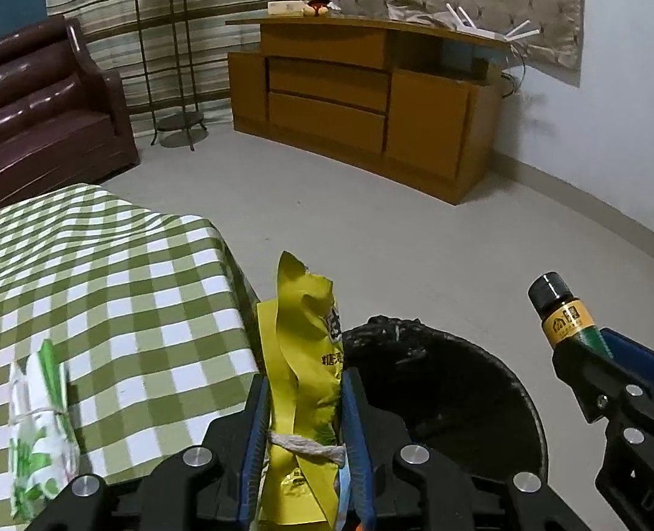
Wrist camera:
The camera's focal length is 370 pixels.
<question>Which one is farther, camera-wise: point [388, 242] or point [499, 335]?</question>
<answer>point [388, 242]</answer>
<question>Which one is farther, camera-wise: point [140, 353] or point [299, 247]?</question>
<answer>point [299, 247]</answer>
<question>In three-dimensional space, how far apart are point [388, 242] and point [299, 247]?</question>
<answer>1.0 feet</answer>
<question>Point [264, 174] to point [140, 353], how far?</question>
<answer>5.0 feet</answer>
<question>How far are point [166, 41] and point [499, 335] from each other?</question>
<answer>6.9 feet</answer>
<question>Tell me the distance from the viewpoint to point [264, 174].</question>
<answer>5.3 feet</answer>
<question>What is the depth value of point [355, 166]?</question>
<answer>5.5 feet</answer>
